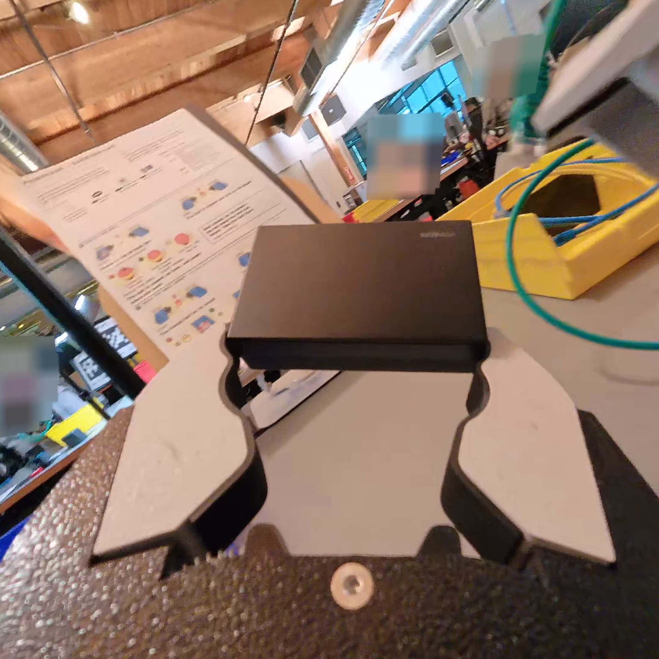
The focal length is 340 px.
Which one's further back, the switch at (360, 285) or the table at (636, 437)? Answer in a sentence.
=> Comparing how far the switch at (360, 285) and the table at (636, 437) are from the camera, the farther is the table.
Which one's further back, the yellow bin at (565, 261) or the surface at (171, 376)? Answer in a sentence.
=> Comparing how far the yellow bin at (565, 261) and the surface at (171, 376) are from the camera, the farther is the yellow bin at (565, 261).
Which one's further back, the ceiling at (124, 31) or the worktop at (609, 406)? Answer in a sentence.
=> Comparing how far the ceiling at (124, 31) and the worktop at (609, 406) are from the camera, the farther is the ceiling.
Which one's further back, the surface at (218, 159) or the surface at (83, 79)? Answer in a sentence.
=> Comparing how far the surface at (218, 159) and the surface at (83, 79) are from the camera, the farther is the surface at (83, 79).
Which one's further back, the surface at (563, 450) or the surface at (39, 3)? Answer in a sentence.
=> Comparing how far the surface at (563, 450) and the surface at (39, 3) are from the camera, the farther is the surface at (39, 3).
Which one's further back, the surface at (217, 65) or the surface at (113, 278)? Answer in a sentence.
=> Comparing how far the surface at (217, 65) and the surface at (113, 278) are from the camera, the farther is the surface at (217, 65).
